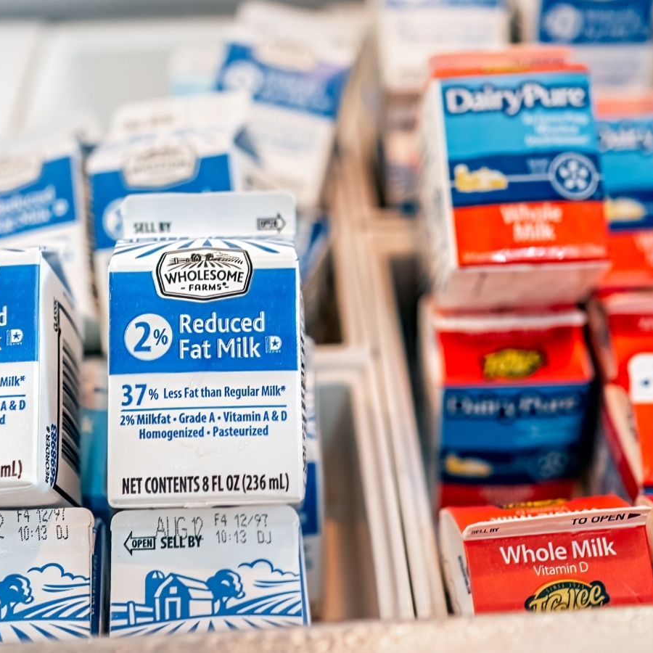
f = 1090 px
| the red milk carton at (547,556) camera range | 37.0 centimetres |
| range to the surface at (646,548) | 37.4 centimetres |
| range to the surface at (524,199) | 43.5 centimetres |
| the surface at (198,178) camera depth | 44.8 centimetres |
